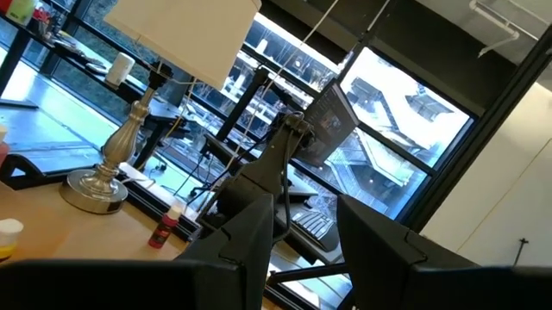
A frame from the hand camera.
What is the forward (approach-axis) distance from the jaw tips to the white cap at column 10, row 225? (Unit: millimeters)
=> Approximately 191 mm.
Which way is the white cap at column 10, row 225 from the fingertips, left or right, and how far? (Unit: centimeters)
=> Left: 33.7 cm.
